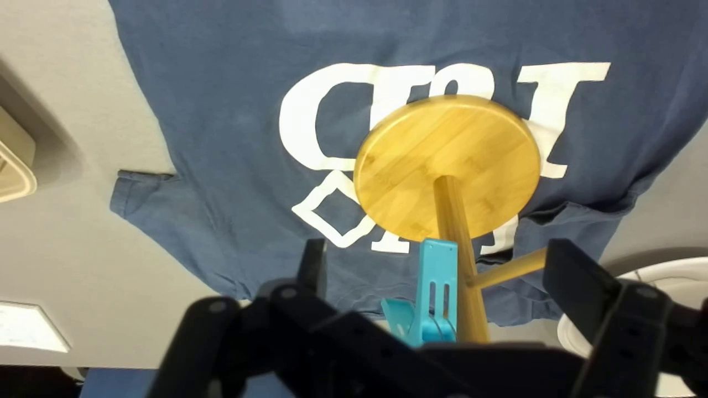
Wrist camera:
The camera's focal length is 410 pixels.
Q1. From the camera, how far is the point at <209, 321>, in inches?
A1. 4 inches.

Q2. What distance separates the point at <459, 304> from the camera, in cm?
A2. 25 centimeters.

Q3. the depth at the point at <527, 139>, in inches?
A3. 12 inches.

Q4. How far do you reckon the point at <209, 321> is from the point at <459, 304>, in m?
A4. 0.18 meters.

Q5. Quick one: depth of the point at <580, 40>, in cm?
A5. 28 centimeters.

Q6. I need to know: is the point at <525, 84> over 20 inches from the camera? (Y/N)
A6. N.

